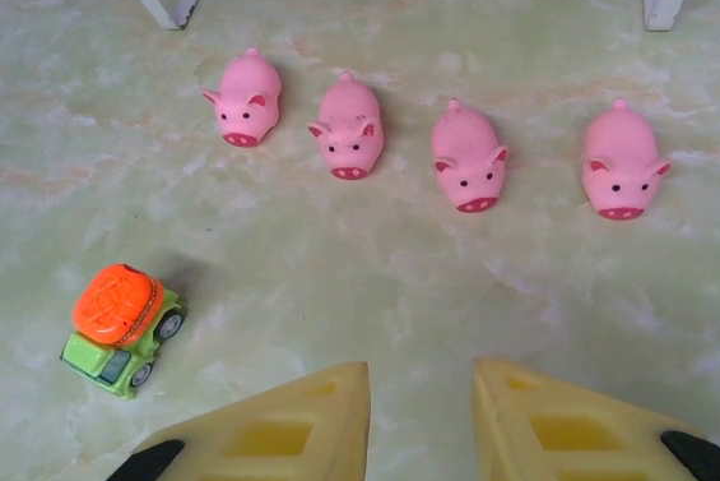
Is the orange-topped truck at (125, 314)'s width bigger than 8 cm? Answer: no
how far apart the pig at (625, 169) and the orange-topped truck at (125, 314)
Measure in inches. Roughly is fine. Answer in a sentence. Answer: The straight-line distance between the pig at (625, 169) and the orange-topped truck at (125, 314) is 8 in.
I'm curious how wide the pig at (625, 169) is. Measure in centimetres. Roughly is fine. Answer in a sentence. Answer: Side to side, the width of the pig at (625, 169) is about 4 cm.
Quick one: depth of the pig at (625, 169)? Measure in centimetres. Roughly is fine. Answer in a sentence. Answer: The pig at (625, 169) sits 20 cm from the camera.
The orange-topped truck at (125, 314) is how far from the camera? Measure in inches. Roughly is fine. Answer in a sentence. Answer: Looking through the camera, the orange-topped truck at (125, 314) is about 7 in away.
